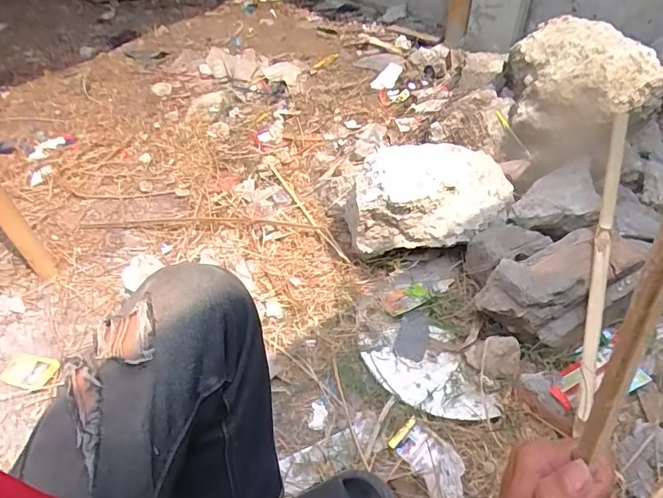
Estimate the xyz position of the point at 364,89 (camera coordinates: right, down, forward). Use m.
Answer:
(0.106, -0.512, 1.560)

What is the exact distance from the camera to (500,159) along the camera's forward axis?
123.2 centimetres

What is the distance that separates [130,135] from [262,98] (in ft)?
1.339

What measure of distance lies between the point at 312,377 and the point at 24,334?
605 mm

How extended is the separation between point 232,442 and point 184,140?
1096 millimetres

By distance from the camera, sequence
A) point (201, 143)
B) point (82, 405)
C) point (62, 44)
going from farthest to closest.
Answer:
point (62, 44), point (201, 143), point (82, 405)

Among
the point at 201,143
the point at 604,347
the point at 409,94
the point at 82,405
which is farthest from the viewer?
the point at 409,94

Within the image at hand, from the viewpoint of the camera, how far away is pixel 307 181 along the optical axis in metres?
1.288

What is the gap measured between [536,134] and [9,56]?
1849 mm

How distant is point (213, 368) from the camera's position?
44.8 cm

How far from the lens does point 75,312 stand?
3.405ft

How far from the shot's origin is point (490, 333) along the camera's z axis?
0.924 m

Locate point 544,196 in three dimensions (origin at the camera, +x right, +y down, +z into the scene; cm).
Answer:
(45.0, -11.0, 102.3)

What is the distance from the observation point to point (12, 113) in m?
1.510

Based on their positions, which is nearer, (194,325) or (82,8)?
(194,325)

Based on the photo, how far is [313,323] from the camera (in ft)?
3.330

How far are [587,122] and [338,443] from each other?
2.880ft

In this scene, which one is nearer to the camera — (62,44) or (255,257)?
(255,257)

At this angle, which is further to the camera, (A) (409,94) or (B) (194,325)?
(A) (409,94)

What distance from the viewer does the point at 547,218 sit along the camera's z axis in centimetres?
100.2

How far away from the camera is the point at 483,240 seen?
942mm

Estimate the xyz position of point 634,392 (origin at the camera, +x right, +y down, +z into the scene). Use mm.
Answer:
(524, 249, 839)

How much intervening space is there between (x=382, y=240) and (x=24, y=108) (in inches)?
49.73
